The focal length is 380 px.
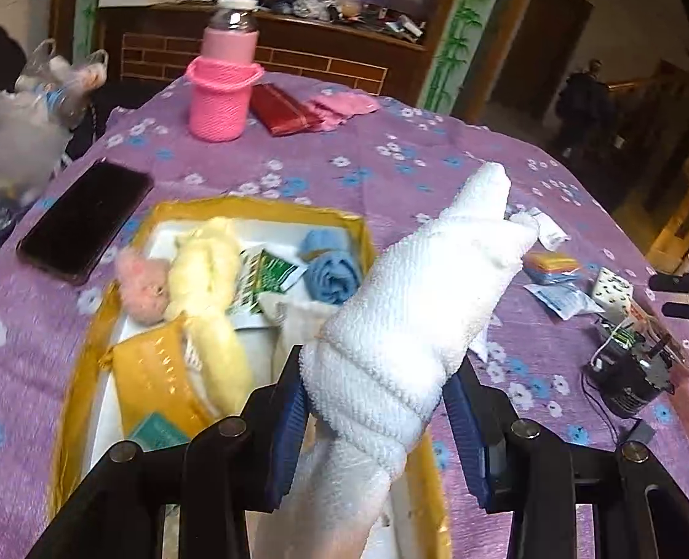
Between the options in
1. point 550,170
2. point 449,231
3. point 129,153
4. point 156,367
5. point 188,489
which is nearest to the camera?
point 188,489

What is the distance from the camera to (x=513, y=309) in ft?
1.16

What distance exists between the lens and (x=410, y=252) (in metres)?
0.11

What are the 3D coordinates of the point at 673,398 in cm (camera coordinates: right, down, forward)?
(37.6, 14.8, 29.9)

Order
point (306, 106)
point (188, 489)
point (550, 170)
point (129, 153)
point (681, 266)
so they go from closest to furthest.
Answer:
point (188, 489) < point (129, 153) < point (306, 106) < point (550, 170) < point (681, 266)

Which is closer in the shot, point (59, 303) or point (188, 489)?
point (188, 489)

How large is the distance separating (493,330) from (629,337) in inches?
6.84

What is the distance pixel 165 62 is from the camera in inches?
41.67

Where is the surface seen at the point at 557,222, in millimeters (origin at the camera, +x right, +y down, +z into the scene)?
(340, -89, 534)

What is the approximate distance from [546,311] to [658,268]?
2.36 metres

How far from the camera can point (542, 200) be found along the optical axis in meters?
0.58

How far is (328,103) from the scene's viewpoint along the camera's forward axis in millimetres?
548

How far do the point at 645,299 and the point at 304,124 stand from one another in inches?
22.69

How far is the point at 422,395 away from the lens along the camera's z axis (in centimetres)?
9.8

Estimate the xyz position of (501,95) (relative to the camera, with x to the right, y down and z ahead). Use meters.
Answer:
(2.001, -2.381, 4.173)

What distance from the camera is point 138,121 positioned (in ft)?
1.40

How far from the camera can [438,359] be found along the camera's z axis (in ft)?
0.33

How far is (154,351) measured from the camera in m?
0.19

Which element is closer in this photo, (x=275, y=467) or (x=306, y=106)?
(x=275, y=467)

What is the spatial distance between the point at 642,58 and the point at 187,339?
18.305 feet

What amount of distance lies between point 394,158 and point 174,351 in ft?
1.44

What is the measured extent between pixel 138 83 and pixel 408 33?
0.97 meters

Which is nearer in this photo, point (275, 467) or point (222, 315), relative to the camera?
point (275, 467)
